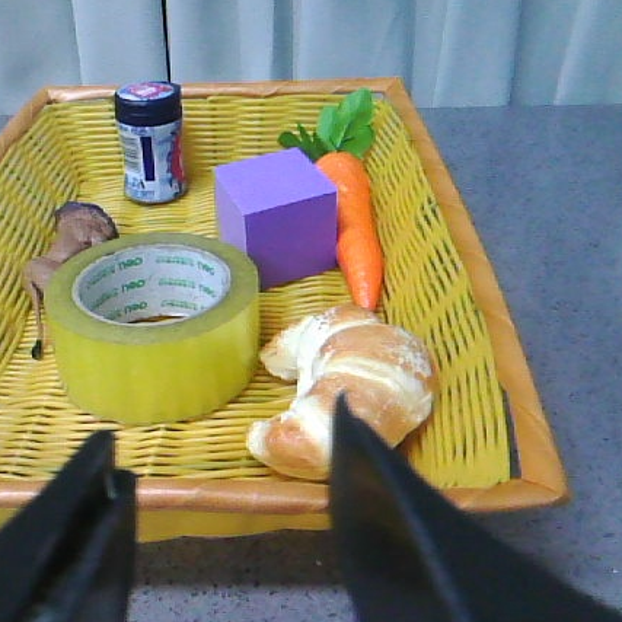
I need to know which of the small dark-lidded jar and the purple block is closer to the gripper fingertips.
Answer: Closer one's the purple block.
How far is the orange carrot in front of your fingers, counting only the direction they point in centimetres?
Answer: 33.8 centimetres more.
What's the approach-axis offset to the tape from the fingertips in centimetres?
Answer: About 21.1 centimetres, forward only.
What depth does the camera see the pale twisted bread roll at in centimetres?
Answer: The depth is 29.8 centimetres.
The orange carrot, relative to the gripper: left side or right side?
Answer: Should be right.
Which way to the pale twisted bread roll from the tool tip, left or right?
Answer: Right, as far as I can tell.
